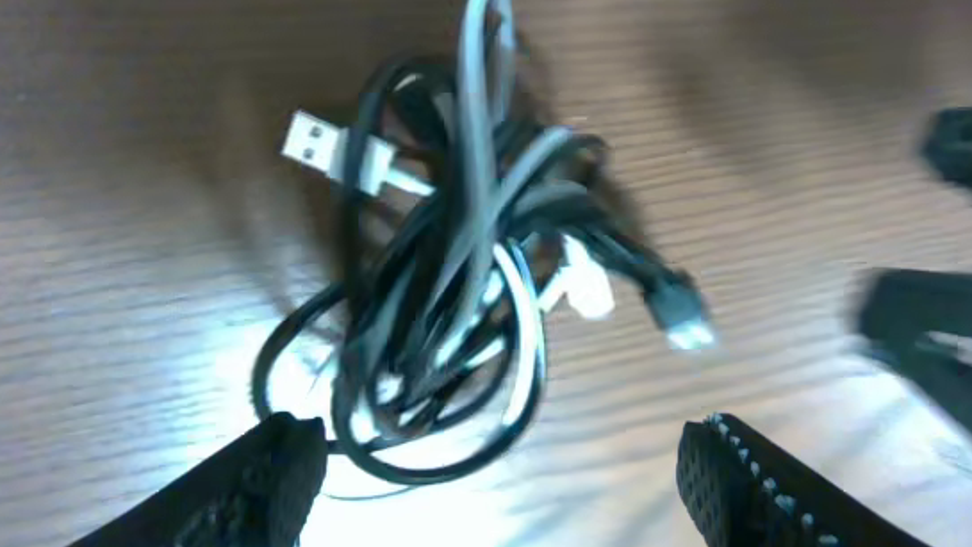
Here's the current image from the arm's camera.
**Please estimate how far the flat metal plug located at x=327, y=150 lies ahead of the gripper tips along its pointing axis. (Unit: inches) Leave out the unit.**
3

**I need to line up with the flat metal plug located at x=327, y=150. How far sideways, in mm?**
left by 45

